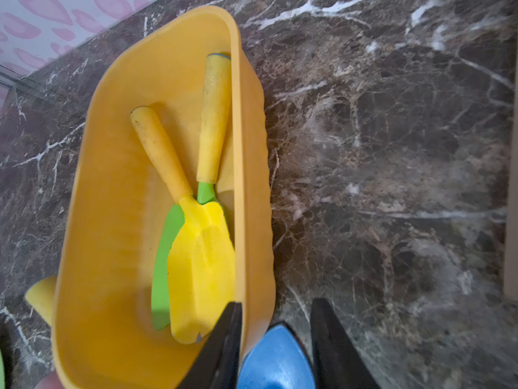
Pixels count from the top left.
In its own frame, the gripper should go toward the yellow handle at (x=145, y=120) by five inches to the left and two inches up.
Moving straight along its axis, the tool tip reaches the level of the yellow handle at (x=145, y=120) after six inches.
